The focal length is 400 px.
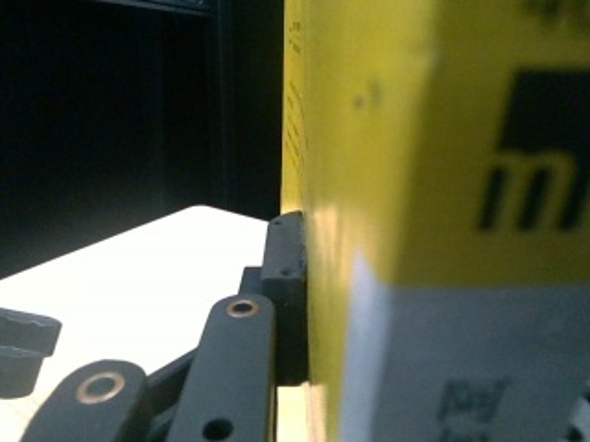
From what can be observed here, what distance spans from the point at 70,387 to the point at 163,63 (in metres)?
1.671

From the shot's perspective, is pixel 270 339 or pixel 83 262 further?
pixel 83 262

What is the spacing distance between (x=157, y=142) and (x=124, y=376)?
5.447 feet

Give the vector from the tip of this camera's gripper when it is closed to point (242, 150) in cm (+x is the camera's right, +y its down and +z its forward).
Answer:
(-23.3, -30.9, 160.0)

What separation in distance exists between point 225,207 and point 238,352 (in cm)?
172.8

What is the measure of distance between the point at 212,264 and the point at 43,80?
3.258 ft

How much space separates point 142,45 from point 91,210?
2.038ft

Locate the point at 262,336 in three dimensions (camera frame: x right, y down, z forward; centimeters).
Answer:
(-0.6, 2.2, 7.6)

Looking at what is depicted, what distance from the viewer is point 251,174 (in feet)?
5.686

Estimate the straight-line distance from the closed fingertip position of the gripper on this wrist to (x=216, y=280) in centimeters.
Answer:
41.9

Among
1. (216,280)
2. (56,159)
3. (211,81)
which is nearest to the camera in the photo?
(216,280)

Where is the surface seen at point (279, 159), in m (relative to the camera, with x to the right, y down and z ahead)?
(-0.064, -0.254, 1.652)

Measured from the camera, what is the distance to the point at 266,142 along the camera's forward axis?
165.2 cm

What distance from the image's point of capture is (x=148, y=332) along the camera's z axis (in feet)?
1.351

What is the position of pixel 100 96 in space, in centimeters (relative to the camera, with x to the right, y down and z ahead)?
(-65.3, -41.9, 134.8)

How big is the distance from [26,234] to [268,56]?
102.9 centimetres

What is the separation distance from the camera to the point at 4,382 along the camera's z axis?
207 millimetres

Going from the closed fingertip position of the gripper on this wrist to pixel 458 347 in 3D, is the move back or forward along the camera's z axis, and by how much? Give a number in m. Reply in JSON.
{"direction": "back", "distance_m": 0.071}

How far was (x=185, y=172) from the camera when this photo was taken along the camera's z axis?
1751mm

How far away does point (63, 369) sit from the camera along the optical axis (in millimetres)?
361

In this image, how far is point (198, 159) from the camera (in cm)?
175.5

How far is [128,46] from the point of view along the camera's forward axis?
138.8cm

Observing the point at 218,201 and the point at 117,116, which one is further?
the point at 218,201

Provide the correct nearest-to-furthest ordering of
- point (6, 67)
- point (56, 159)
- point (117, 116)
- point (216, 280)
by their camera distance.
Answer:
point (216, 280) < point (6, 67) < point (56, 159) < point (117, 116)

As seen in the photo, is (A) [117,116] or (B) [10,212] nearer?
(B) [10,212]

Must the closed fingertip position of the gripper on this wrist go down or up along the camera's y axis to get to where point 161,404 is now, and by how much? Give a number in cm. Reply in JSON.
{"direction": "down", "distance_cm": 2.6}

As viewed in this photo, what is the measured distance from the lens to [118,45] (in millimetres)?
1359
